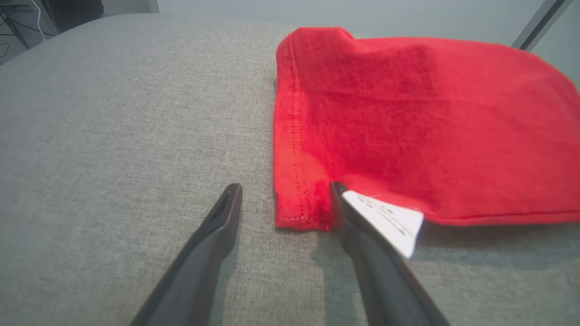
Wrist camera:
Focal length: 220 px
Q1. between point <482, 166> and point <312, 121> which is further from camera
A1. point <312, 121>

Q2. between point <115, 97> and point <433, 288> which is further from camera
A2. point <115, 97>

Q3. between point <184, 197> and point <270, 34> which is further from camera
A3. point <270, 34>

Q4. Looking at this photo, what's the depth of point <473, 208>, in inches? Leave out the unit.
A4. 3.6

Q5. How far would I have to move to get from point <312, 121> to point <482, 166> in a straight line, in inches? Leave out the unit.
A5. 3.4

